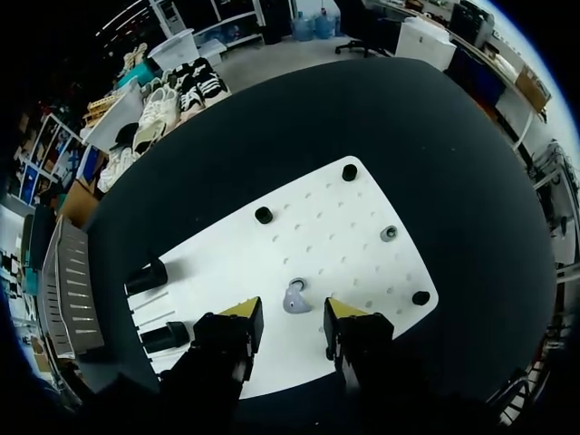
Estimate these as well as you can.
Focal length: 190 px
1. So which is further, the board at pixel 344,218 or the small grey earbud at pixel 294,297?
the board
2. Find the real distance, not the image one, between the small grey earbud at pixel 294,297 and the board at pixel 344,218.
about 8 cm
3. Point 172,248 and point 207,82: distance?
about 70 cm
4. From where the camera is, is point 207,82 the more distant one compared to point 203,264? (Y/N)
Y
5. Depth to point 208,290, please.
about 15 cm
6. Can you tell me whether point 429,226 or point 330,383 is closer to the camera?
point 330,383
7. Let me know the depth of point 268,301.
about 14 cm
